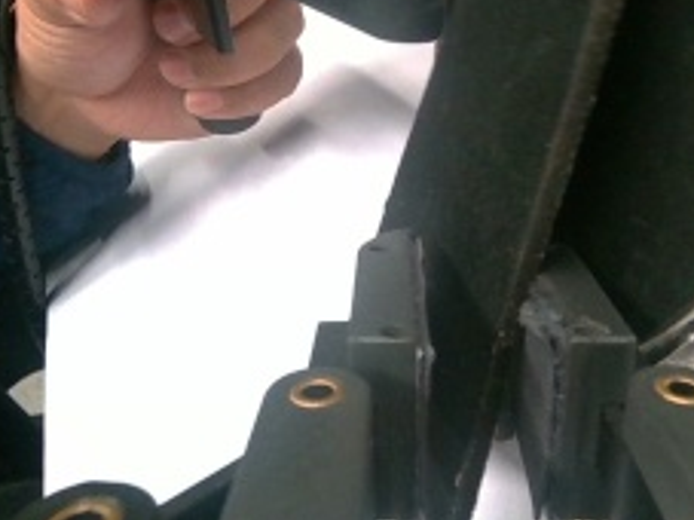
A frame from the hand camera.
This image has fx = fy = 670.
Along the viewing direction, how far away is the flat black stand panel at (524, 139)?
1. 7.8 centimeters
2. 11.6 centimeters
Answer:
1. 7.8 centimeters
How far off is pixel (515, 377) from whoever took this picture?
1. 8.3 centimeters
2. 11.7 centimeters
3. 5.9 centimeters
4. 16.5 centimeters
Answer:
1. 8.3 centimeters
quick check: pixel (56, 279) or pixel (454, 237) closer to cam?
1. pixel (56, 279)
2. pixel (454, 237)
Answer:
2. pixel (454, 237)
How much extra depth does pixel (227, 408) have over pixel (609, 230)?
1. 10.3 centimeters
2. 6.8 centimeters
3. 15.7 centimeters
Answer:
1. 10.3 centimeters
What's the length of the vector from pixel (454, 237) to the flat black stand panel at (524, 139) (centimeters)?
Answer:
2.1 centimeters
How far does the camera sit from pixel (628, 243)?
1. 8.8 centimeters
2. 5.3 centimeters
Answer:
1. 8.8 centimeters
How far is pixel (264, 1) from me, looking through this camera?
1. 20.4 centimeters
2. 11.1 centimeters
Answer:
1. 20.4 centimeters
